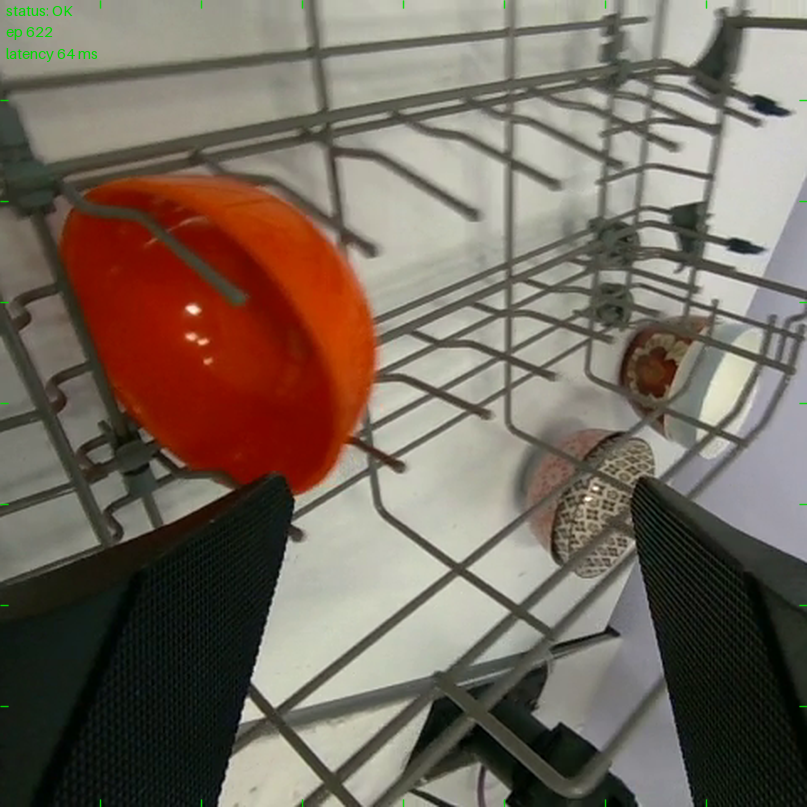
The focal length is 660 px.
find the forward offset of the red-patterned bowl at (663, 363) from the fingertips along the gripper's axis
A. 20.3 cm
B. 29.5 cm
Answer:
B.
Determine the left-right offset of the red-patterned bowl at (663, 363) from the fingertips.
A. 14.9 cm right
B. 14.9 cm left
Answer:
A.
